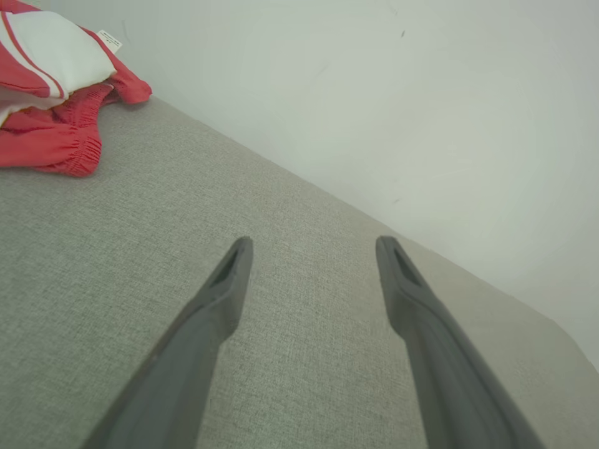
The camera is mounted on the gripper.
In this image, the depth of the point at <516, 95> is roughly 51.9 centimetres.
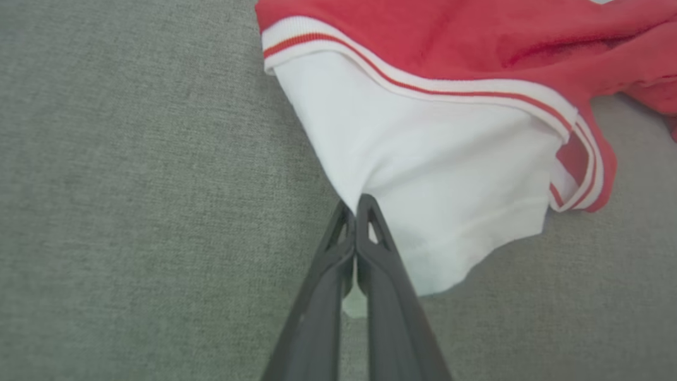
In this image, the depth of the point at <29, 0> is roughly 14.7 centimetres.
